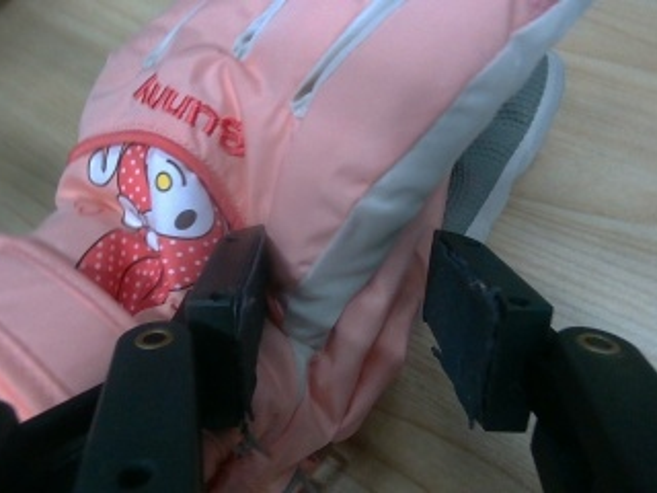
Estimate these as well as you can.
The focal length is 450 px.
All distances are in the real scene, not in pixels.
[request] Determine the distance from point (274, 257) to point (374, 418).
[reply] 7.0 centimeters
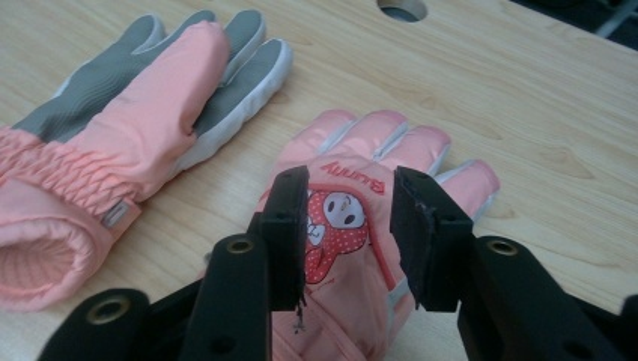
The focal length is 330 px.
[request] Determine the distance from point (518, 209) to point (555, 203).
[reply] 3.0 centimeters
